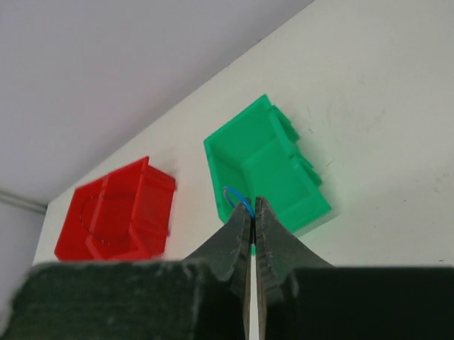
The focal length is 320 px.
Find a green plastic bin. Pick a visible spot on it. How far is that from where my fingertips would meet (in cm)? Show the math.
Where the fingertips would meet: pixel (253, 203), depth ≈ 14.9 cm
Green plastic bin: pixel (259, 164), depth ≈ 50.3 cm
Forward = object depth − fingertip depth = 50.3 − 14.9 = 35.4 cm
Right of the fingertips ≈ 0.6 cm
Down from the fingertips ≈ -1.9 cm
Distance = √(forward² + right² + down²) = √(35.4² + 0.6² + (-1.9)²) = 35.5 cm
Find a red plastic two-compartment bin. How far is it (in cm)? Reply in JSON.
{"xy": [115, 229], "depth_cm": 59.2}
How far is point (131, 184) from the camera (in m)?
0.615
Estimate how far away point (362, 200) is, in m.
0.380
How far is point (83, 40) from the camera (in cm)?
61.7
